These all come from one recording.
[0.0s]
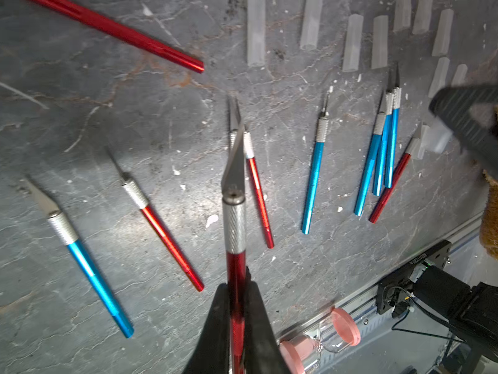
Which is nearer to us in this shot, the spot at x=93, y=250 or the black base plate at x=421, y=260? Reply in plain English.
The spot at x=93, y=250.
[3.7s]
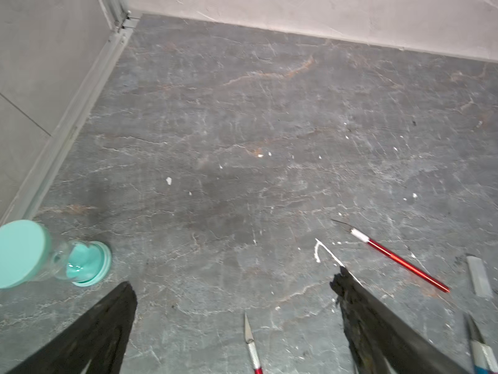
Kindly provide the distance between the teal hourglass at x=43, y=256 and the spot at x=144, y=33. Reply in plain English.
It comes to 0.408 meters.
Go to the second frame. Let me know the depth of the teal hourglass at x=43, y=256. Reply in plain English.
Maybe 0.147 meters.
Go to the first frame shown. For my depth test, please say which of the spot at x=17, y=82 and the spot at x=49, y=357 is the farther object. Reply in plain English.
Farther: the spot at x=49, y=357
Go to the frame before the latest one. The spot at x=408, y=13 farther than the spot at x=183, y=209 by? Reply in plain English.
Just about 0.042 meters.
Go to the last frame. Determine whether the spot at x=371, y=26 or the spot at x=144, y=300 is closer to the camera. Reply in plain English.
The spot at x=144, y=300.
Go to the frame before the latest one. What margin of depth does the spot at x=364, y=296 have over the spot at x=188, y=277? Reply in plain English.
0.168 meters farther.
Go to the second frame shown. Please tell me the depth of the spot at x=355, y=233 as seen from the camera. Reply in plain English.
I'd say 0.266 meters.
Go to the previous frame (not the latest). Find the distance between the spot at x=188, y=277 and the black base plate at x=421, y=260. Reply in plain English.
Around 0.415 meters, point to point.
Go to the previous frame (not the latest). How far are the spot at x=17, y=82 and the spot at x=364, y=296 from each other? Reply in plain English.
I'd say 0.451 meters.
